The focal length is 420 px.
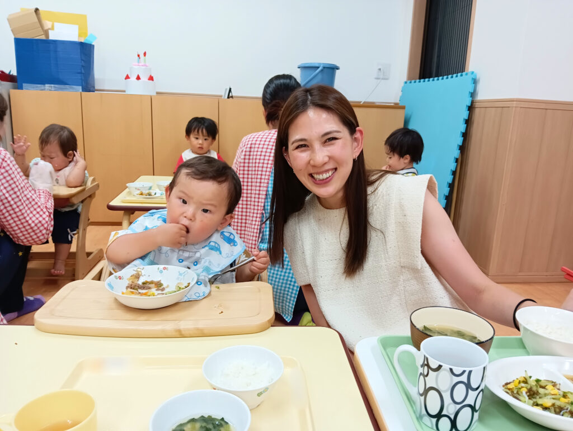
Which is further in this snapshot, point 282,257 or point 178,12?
point 178,12

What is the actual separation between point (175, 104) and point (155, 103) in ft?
0.67

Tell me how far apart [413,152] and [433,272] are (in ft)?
7.91

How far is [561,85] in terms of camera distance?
10.0 feet

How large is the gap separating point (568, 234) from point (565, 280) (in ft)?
1.22

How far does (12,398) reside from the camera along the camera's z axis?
70 cm

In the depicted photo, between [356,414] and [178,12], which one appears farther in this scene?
[178,12]

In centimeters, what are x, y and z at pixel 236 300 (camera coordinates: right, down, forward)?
(-13, 22, 107)

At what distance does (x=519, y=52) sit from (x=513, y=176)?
88 cm

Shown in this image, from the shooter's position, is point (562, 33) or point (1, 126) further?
point (562, 33)

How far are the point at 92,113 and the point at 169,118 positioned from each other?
77cm

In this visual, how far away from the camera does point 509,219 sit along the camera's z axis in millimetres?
3225

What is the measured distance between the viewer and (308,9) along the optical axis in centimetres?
485

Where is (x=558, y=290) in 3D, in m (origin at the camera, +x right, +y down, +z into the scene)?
(2.07, 0.57, 3.19)

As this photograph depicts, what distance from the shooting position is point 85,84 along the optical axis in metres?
4.33

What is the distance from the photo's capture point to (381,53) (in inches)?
198

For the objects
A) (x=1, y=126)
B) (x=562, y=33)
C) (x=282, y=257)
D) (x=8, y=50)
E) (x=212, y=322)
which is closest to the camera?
(x=212, y=322)

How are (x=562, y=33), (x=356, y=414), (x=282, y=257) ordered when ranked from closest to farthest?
(x=356, y=414), (x=282, y=257), (x=562, y=33)

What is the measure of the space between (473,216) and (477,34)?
1.52 meters

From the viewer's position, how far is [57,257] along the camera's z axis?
10.2 feet

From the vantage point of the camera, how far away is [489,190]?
332 cm

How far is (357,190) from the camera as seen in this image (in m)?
1.22

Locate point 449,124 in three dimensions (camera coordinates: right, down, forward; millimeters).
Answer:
(1474, -824, 3795)
